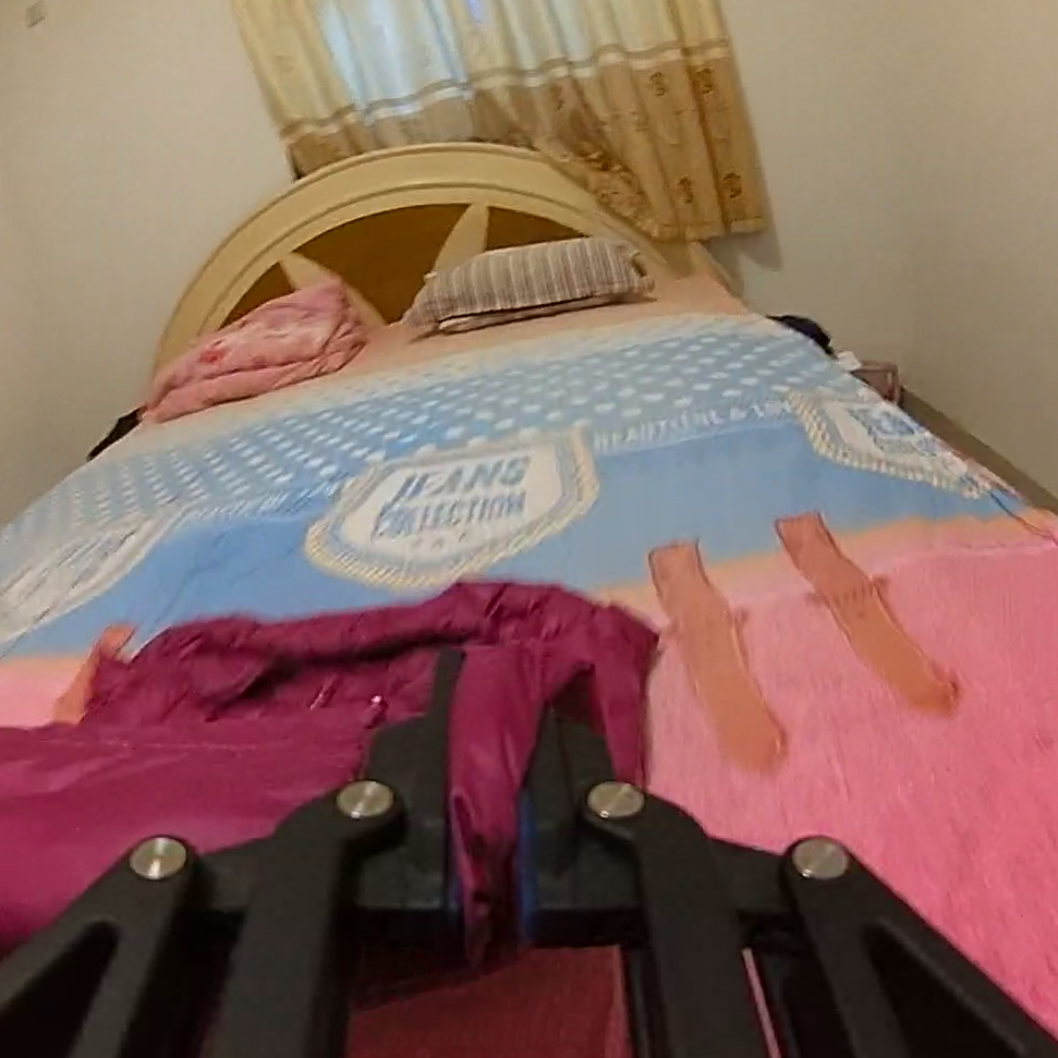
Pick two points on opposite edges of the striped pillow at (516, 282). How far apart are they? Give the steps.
Actual span ~ 58.2 cm
Edge pixels: (414, 301), (636, 261)
Span in pixels = sqrt((636 - 414)**2 + (301 - 261)**2) = 226 px
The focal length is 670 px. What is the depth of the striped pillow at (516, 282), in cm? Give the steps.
Distance from the camera = focal length * actual span / span in pixels = 670 * 58.2 / 226 = 172.5 cm
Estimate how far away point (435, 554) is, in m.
0.680
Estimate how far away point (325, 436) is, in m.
1.126
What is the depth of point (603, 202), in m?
1.778
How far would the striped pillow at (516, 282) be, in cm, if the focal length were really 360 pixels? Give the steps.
Distance from the camera = focal length * actual span / span in pixels = 360 * 58.2 / 226 = 92.7 cm
